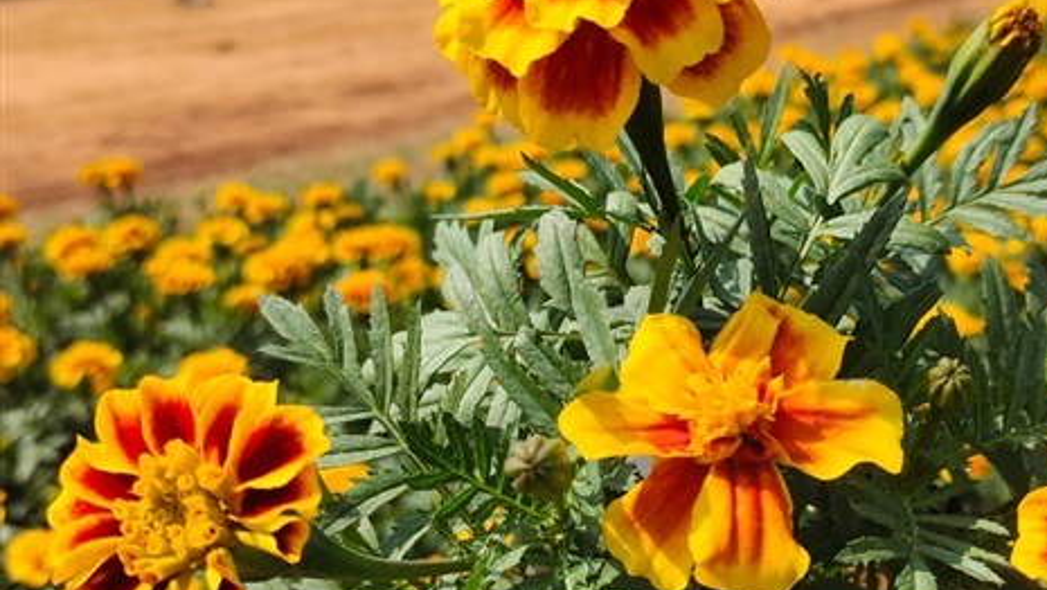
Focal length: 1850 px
> To pick up the marigold bud at pixel (x=980, y=75), how wide is it across in inches?
0.4
> Would the yellow marigold flower at pixel (x=730, y=442) make it through a 0.76 inches-wide passage? (yes/no)
No
> What width must the gripper clear to close on the flower center at pixel (x=172, y=514) in inches?
0.7
> Measure the straight-line distance from the yellow marigold flower at pixel (x=730, y=442) to the flower center at pixel (x=172, y=514). In inches, please.
3.3
> How long is the marigold bud at pixel (x=980, y=75) please in inches?
1.3
